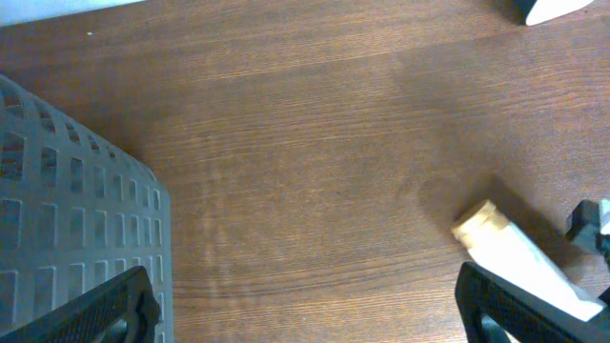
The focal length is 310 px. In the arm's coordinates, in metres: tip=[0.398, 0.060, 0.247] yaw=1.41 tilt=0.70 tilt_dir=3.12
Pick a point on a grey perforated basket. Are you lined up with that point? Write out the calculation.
Grey perforated basket: at (86, 198)
Going straight down, the gripper lands at: (332, 256)
Offset right in the image ≈ -0.168 m
Offset up in the image ≈ 0.043 m
Image right, in the arm's axes = (cos(yaw), sin(yaw)) = (cos(1.41), sin(1.41)) = (0.160, 0.987)
Image up, in the arm's axes = (-sin(yaw), cos(yaw)) = (-0.987, 0.160)
Move = offset right × image right + offset up × image up = -0.168 × (0.160, 0.987) + 0.043 × (-0.987, 0.160) = (-0.069, -0.159) m
New position = tip + move = (0.398, 0.060) + (-0.069, -0.159) = (0.329, -0.099) m
Distance to move = √((-0.069)² + (-0.159)²) = 0.173 m
Lined up (within 0.02 m)? 0.173 ≥ 0.02, so no
